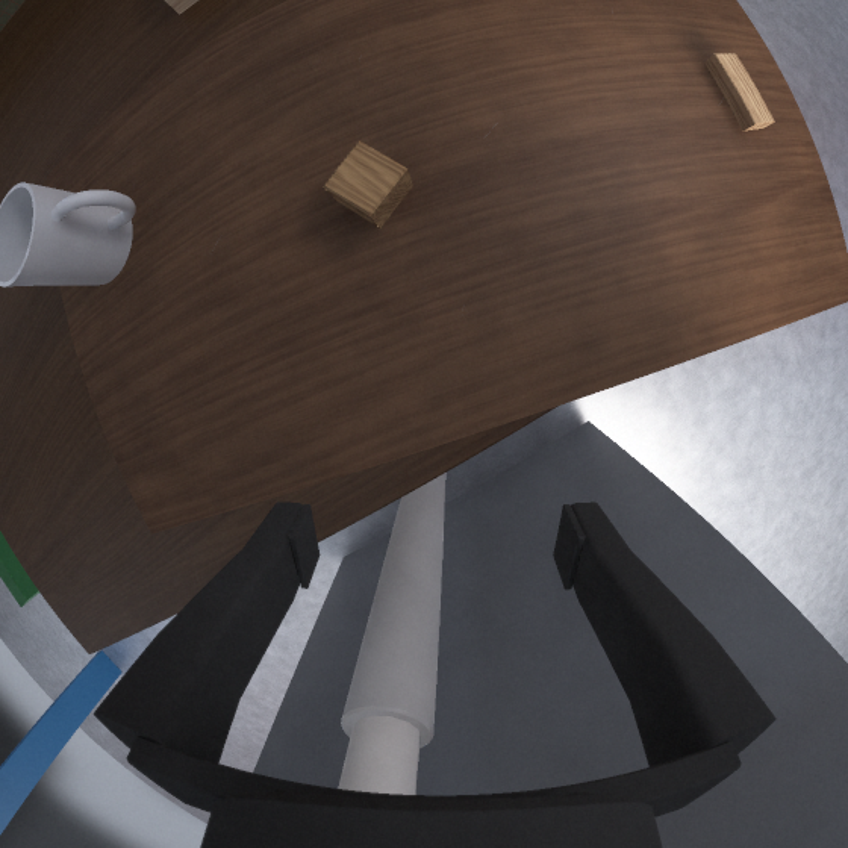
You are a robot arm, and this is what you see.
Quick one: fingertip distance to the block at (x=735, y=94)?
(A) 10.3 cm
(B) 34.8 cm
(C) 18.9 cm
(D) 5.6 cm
B
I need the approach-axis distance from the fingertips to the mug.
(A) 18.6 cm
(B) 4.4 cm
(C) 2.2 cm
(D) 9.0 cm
D
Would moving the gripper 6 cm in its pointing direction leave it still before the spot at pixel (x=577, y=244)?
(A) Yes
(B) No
A
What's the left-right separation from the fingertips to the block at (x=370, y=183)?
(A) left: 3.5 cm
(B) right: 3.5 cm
A
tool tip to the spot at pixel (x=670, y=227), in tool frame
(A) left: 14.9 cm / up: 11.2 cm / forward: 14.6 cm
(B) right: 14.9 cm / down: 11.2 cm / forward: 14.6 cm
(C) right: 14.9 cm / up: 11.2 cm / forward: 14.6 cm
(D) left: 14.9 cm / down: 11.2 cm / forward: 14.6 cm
C
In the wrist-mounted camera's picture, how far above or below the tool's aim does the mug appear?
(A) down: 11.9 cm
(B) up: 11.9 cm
B
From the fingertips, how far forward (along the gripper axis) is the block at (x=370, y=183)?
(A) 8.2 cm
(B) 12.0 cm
B
